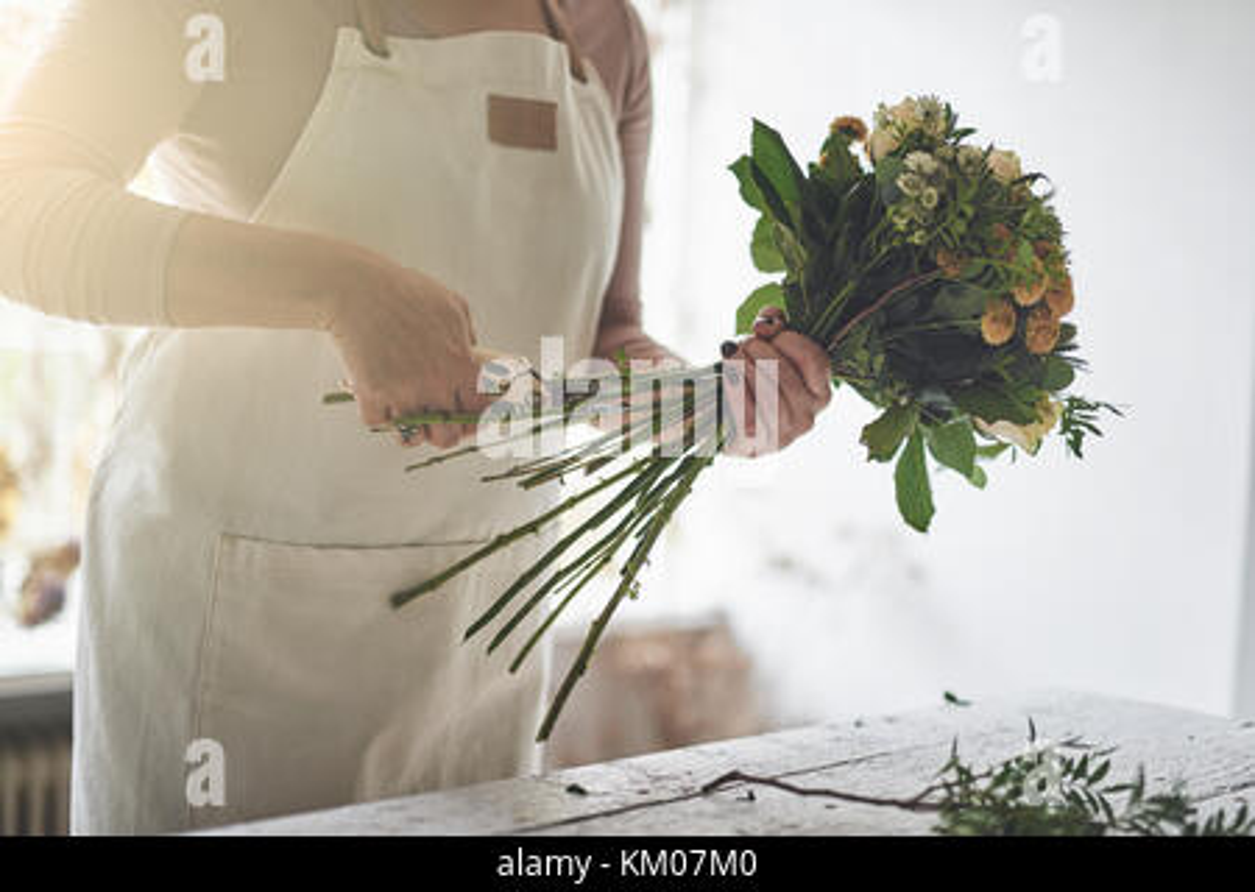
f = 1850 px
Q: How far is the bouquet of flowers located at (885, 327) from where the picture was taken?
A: About 39.6 inches.
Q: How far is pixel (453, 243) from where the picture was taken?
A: About 43.5 inches.
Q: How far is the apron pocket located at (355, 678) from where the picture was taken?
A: About 43.1 inches.
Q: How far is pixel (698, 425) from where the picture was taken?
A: About 39.5 inches.
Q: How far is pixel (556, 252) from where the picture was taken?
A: About 45.2 inches.
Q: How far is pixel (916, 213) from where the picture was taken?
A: About 37.8 inches.
